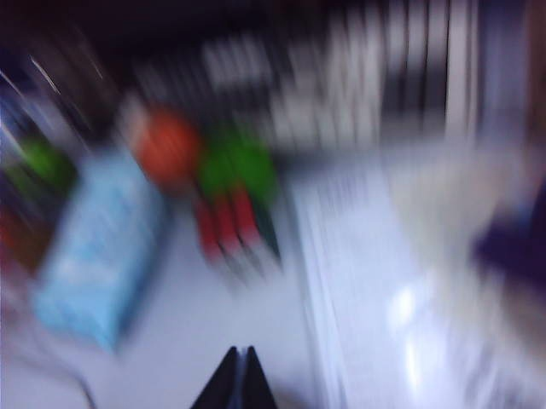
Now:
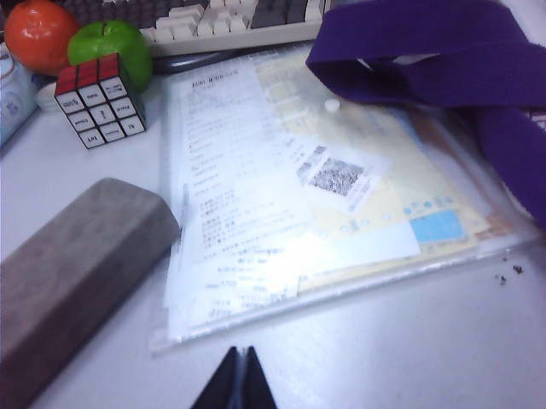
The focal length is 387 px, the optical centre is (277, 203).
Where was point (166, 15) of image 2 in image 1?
[283, 106]
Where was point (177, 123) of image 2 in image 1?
[312, 262]
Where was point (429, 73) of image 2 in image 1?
out of view
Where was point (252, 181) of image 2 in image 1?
[408, 386]
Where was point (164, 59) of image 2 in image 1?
[284, 158]
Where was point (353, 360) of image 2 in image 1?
out of view
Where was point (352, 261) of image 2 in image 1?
out of view
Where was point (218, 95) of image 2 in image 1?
[351, 227]
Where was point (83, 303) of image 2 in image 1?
out of view
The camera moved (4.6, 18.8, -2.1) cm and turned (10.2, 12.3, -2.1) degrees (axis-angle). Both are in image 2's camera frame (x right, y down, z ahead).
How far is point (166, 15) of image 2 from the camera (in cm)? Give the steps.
Match in image 1: (283, 106)
Lens distortion: small
Without the rotation = (283, 106) rotated by (-10.2, -12.3, 2.1) degrees = (202, 175)
Shift in y = 175 - 15 = 160 px
Pixels from centre = 175 - 203 = -28 px
Depth = (focal length * move down - pixels from centre * move ahead) / shift = (387 * 18.8 - (-28) * (-2.1)) / 160 = (7275.6 - 58.8) / 160 = 7216.8 / 160 = 45.1 cm
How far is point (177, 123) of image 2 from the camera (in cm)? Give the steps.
Match in image 1: (312, 262)
Lens distortion: small
Without the rotation = (312, 262) rotated by (-10.2, -12.3, 2.1) degrees = (224, 336)
Shift in y = 336 - 123 = 213 px
Pixels from centre = 336 - 203 = 133 px
Depth = (focal length * move down - pixels from centre * move ahead) / shift = (387 * 18.8 - 133 * (-2.1)) / 213 = (7275.6 - (-279.3)) / 213 = 7554.9 / 213 = 35.5 cm
